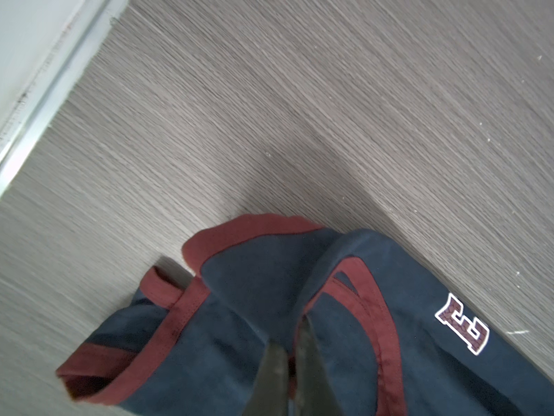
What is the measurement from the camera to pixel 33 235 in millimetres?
195

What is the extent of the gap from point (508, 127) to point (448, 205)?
0.261 ft

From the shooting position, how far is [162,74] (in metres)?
0.180

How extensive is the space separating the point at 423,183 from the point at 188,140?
7.85 inches

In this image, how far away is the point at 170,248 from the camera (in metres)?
0.198

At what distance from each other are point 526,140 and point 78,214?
0.380 metres

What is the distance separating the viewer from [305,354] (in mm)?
73

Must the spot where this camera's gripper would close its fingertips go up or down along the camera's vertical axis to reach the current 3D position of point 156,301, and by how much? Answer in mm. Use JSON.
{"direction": "down", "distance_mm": 23}

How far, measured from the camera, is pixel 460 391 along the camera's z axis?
21.1 cm

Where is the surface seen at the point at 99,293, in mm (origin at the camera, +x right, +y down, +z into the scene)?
(-148, 66, 203)

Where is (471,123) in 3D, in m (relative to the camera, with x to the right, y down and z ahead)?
(0.165, -0.067, 0.188)

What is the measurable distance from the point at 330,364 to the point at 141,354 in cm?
15.1

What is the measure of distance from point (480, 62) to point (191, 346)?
32.3 cm

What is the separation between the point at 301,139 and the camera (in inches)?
7.37

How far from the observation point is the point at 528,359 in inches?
8.70

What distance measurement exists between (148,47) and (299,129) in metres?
0.128

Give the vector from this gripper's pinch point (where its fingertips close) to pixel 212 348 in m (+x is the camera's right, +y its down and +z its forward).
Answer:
(-0.056, 0.060, 0.101)

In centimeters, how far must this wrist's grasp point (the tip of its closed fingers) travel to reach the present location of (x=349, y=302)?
12.8

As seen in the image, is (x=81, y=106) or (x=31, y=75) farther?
(x=31, y=75)

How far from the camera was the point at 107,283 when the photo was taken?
0.661ft

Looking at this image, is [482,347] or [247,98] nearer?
[247,98]

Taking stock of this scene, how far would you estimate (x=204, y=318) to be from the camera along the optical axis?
200 mm

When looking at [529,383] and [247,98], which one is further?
[529,383]

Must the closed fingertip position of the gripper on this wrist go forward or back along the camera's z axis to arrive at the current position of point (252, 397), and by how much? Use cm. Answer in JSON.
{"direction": "back", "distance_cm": 3.5}

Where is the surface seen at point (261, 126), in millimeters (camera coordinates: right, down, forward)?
(-12, -62, 186)
